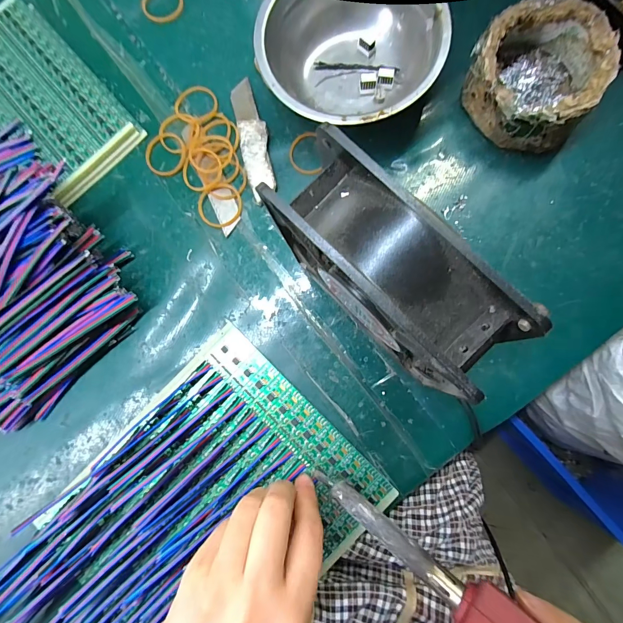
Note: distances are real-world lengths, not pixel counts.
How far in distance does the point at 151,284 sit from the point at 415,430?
0.719ft

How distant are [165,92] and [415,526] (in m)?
0.43

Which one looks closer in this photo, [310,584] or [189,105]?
[310,584]

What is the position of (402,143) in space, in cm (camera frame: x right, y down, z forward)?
(7.0, -12.6, 25.7)

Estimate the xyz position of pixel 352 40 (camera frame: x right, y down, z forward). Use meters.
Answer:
(0.033, -0.207, 0.265)

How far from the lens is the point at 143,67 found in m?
0.29

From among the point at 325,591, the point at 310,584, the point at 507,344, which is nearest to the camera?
the point at 310,584

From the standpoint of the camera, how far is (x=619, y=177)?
23.1cm

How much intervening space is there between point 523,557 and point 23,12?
136.0cm

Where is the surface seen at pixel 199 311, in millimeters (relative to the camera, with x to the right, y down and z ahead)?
(-81, 1, 258)

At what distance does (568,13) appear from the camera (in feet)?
0.70

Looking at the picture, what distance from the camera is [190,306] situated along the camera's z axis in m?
0.26

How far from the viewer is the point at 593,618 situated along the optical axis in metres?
0.81

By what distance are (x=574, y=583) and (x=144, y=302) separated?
4.004ft

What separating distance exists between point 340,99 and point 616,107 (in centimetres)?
20.0

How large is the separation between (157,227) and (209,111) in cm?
10.1

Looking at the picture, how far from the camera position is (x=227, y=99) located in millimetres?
278

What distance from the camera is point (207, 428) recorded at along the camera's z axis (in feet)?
0.80

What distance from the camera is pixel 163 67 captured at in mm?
290

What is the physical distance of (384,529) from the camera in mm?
181

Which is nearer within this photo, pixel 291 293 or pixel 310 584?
pixel 310 584

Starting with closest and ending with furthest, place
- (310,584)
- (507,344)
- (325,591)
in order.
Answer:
(310,584)
(507,344)
(325,591)

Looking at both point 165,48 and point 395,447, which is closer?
point 395,447
